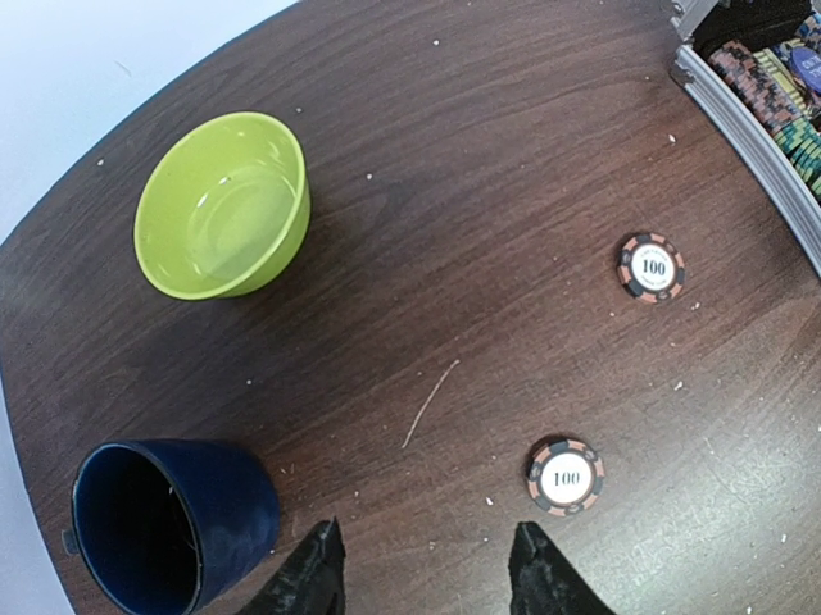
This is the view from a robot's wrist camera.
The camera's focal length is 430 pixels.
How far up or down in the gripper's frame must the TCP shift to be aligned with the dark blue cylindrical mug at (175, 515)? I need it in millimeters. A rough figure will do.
For the arm to point straight at the dark blue cylindrical mug at (175, 515), its up/down shift in the gripper's frame is 113 mm down.
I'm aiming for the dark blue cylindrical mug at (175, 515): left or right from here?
To center on the dark blue cylindrical mug at (175, 515), the arm must translate left.
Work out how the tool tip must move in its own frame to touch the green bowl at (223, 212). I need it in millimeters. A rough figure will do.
Reaching the green bowl at (223, 212) means the fingers travel 130 mm left, 46 mm up and 195 mm forward.
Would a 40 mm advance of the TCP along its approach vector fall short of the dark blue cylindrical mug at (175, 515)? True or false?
true
